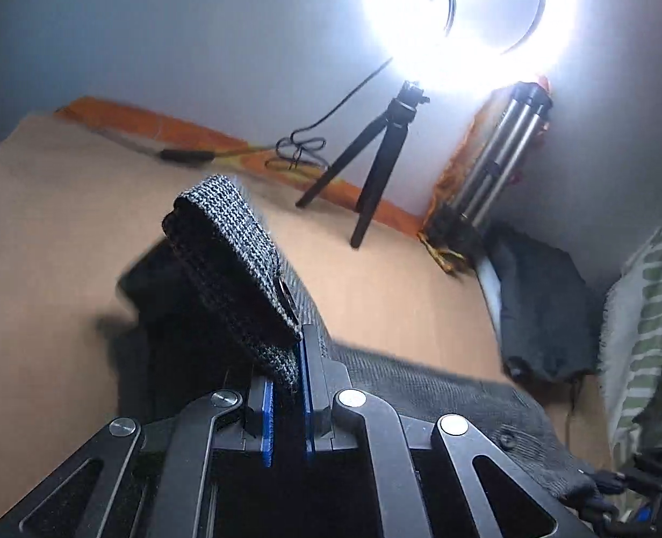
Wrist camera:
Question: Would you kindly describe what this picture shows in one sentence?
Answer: A robotic gripper holds part of a dark garment above a brown surface, with a bright ring light, a black tripod and other fabric items in the background.

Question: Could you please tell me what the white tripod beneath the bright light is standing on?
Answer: The tripod is actually black, and it stands on the brown surface.

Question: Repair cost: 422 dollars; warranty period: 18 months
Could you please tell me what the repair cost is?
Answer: The repair cost is 422 dollars.

Question: how far between the small black tripod at pixel (380, 166) and the spot at pixel (235, 268)
In metres, please. Tell me briefly.
Answer: ~0.311 m

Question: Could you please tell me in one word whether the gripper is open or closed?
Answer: Closed

